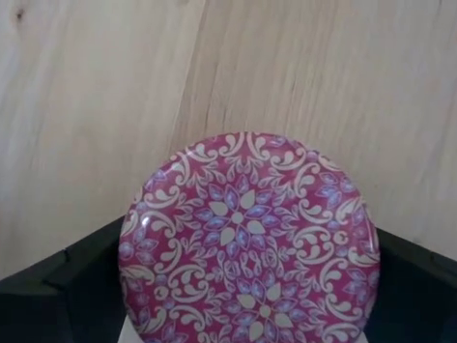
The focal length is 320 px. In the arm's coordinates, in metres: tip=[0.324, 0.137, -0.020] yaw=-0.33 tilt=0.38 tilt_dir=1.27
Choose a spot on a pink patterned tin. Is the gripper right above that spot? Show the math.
Pink patterned tin: at (249, 237)
Spot straight below the gripper: (240, 225)
Offset right in the image ≈ -0.001 m
Offset up in the image ≈ 0.002 m
Image right, in the arm's axes = (cos(yaw), sin(yaw)) = (cos(-0.33), sin(-0.33)) = (0.946, -0.324)
Image up, in the arm's axes = (-sin(yaw), cos(yaw)) = (0.324, 0.946)
Move = offset right × image right + offset up × image up = -0.001 × (0.946, -0.324) + 0.002 × (0.324, 0.946) = (0.000, 0.002) m
New position = tip + move = (0.324, 0.137) + (0.000, 0.002) = (0.324, 0.139) m
Distance to move = √(0.000² + 0.002²) = 0.002 m
Lined up (within 0.02 m)? 0.002 < 0.02, so yes
